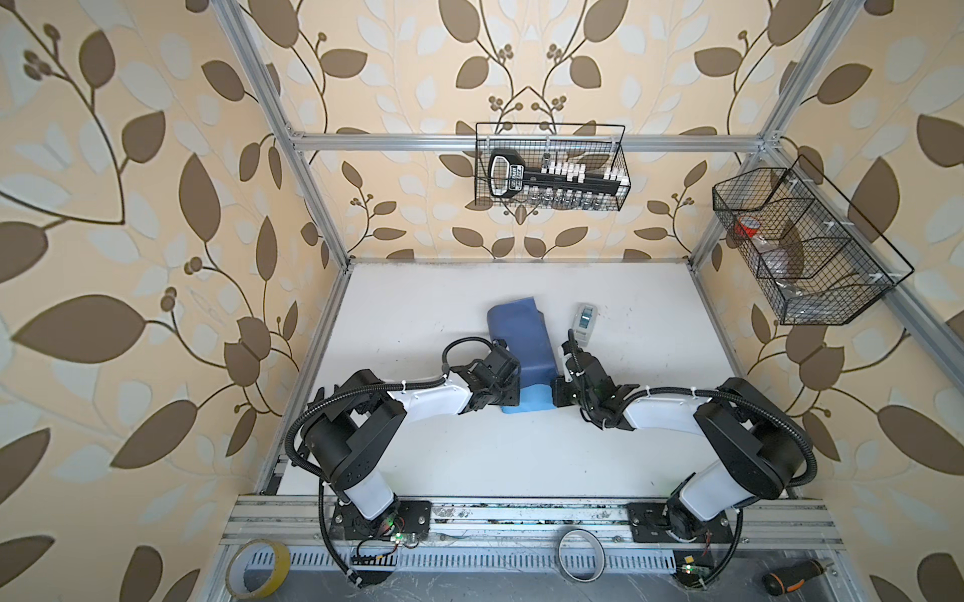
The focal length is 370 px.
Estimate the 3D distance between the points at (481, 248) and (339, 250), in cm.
46.5
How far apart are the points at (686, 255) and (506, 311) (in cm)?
68.1
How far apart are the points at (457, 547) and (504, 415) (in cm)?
28.6
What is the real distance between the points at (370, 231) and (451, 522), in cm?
85.7
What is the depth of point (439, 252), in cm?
124.6
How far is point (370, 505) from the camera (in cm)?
60.5
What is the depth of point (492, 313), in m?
1.010
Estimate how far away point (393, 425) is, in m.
0.464
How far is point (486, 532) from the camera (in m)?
0.746
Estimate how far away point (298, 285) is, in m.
1.023
